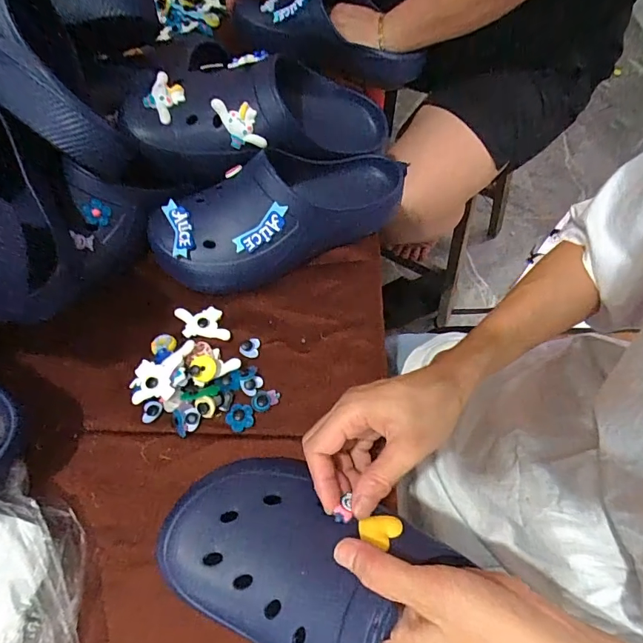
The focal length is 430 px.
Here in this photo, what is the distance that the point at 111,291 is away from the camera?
45.9 cm

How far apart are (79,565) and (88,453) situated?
9.2 centimetres

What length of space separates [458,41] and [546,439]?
0.535 metres

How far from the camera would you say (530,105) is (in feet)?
2.193

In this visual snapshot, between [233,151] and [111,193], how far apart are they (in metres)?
0.129

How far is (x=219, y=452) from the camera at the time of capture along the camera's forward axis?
379mm

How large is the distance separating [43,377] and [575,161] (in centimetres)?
172.5

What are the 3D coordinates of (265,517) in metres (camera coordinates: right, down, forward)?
(-0.038, 0.134, 0.294)

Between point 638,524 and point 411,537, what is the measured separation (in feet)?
0.463

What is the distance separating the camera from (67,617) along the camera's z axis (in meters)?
0.305

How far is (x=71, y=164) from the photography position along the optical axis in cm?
40.1

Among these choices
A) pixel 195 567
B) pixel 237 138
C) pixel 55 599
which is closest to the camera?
pixel 195 567

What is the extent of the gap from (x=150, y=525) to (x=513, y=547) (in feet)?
1.019

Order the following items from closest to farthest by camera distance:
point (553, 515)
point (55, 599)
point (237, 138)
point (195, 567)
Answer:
point (195, 567) → point (55, 599) → point (553, 515) → point (237, 138)

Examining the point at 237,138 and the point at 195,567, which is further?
the point at 237,138

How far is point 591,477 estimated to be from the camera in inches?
13.48

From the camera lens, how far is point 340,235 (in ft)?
1.538

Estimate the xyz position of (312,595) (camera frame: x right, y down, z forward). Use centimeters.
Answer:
(-0.6, 16.5, 25.9)

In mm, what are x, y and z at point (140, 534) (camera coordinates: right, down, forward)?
(-148, 174, 352)

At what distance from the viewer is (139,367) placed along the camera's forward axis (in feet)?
1.304

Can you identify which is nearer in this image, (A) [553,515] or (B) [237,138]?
(A) [553,515]

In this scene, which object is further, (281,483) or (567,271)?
(567,271)

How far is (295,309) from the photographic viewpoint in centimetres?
45.1
